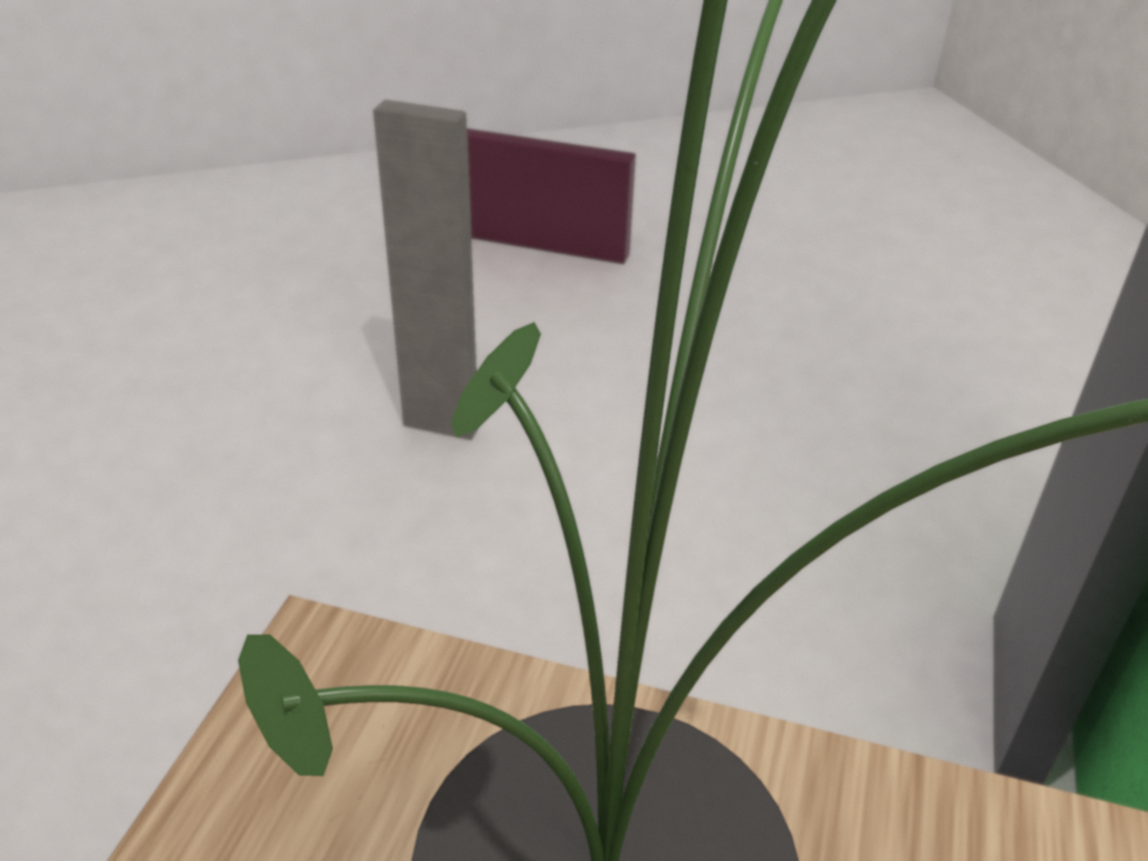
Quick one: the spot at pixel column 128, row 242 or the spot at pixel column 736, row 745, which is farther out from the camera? spot at pixel column 128, row 242
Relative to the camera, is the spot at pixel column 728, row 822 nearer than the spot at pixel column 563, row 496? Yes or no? no
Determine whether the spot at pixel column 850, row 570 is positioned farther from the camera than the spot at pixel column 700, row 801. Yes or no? yes
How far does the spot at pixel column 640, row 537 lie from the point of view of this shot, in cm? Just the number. 24.0
